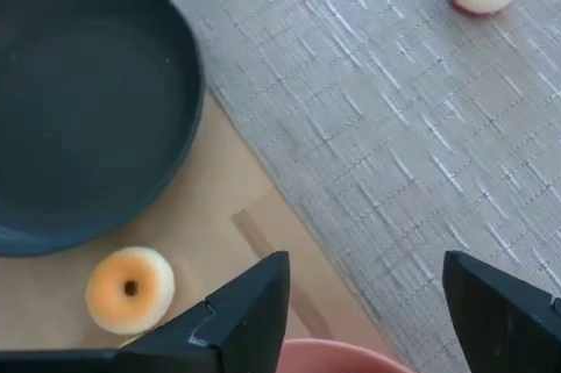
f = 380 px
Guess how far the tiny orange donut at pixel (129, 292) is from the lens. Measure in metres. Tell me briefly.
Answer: I'd estimate 0.220 m.
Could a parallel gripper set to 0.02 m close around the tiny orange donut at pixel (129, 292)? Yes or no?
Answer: No
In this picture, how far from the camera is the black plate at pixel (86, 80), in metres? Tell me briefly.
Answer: 0.253 m or so.
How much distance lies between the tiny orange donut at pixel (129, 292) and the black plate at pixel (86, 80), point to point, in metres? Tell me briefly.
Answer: roughly 0.147 m
